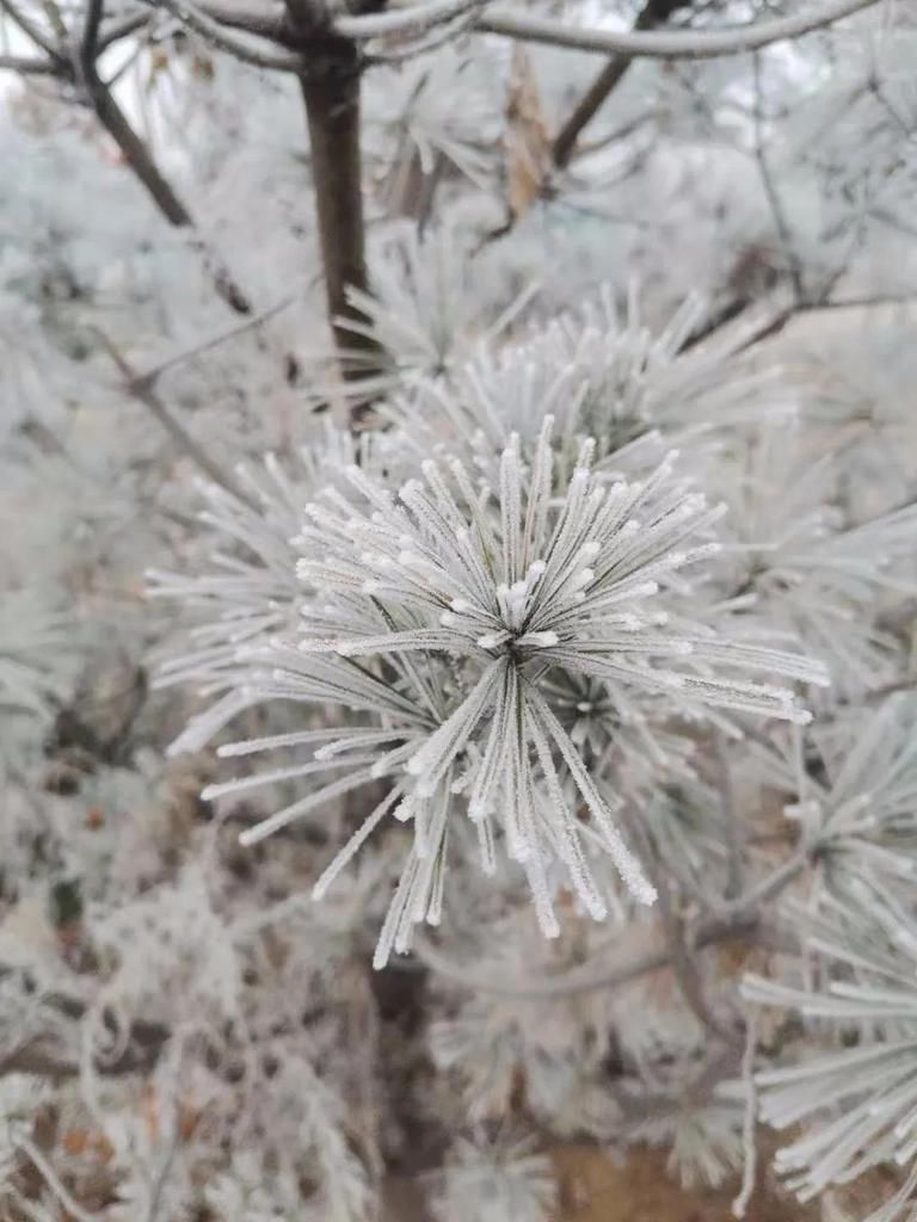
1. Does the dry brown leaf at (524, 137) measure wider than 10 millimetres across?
Yes
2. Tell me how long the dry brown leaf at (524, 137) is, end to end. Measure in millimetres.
Somewhere around 101 millimetres.
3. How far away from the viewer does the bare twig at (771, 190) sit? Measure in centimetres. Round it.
It's roughly 91 centimetres from the lens.
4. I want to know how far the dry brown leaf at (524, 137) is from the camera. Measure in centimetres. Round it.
I'd say 81 centimetres.
